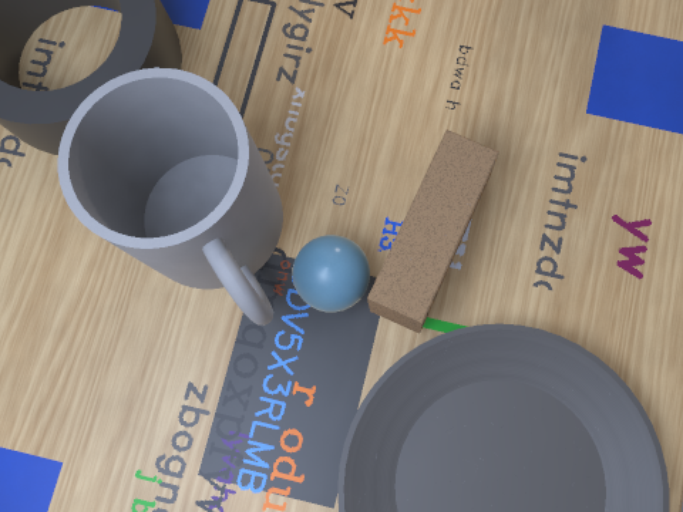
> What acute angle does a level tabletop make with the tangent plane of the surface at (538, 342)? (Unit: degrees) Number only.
28
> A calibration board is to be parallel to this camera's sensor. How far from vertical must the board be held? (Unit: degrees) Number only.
77
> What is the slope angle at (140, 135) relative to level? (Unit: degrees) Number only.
90
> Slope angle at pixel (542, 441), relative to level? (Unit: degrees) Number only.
0
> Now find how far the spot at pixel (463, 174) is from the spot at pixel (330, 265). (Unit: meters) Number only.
0.08
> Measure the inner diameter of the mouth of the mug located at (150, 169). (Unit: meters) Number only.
0.07
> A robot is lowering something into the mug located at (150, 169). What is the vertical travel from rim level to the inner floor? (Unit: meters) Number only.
0.09
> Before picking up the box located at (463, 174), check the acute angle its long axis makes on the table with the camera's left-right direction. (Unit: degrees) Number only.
65
